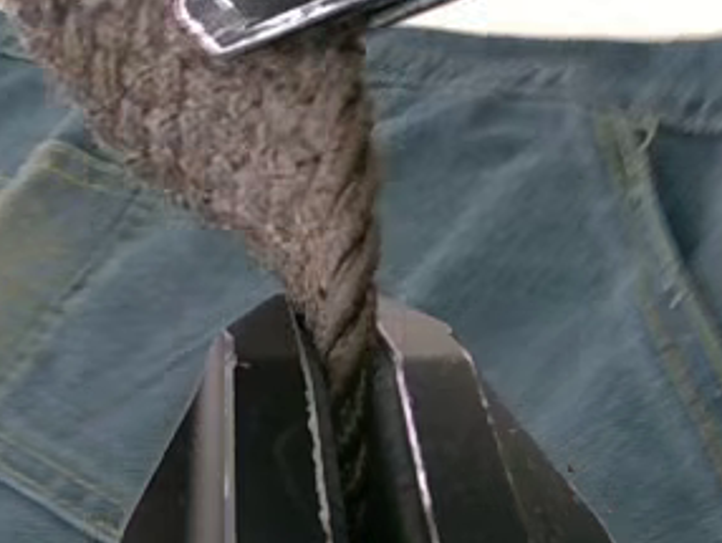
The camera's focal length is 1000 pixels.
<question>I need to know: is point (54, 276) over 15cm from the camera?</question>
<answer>Yes.</answer>
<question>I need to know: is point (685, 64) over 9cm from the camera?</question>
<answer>Yes.</answer>
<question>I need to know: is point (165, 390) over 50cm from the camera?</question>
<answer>No.</answer>
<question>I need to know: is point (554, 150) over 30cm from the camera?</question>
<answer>No.</answer>
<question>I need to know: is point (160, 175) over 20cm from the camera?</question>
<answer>No.</answer>
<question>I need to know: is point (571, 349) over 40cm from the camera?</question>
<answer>No.</answer>
